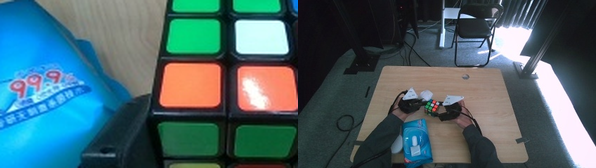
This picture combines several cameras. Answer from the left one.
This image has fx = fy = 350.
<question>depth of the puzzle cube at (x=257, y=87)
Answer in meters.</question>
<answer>0.07m</answer>
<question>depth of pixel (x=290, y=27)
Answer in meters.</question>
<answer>0.09m</answer>
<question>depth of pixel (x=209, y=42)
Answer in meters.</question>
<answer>0.08m</answer>
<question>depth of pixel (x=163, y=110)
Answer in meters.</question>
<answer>0.07m</answer>
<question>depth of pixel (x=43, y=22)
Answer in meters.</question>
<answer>0.20m</answer>
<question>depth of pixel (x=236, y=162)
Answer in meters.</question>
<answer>0.08m</answer>
